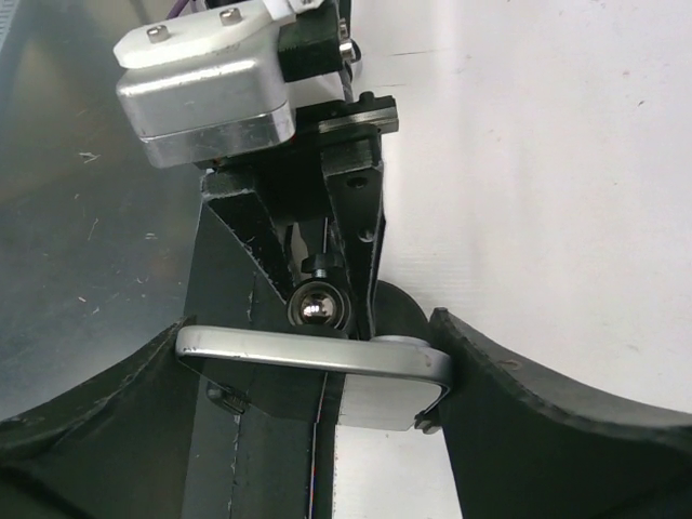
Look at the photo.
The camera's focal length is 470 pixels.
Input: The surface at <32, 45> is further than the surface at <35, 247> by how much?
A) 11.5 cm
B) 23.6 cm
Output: A
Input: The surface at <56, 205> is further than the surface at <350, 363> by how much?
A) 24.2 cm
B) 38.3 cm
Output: B
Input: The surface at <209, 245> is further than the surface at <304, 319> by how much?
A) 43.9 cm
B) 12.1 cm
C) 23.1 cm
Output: C
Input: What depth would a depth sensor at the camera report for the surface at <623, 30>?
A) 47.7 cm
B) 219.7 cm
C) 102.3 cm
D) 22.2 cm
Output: A
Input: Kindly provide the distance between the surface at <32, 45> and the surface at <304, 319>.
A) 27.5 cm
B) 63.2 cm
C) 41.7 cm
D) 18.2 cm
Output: B
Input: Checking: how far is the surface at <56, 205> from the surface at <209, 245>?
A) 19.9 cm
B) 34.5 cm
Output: A
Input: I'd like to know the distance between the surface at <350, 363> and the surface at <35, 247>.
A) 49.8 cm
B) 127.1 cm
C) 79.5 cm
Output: A
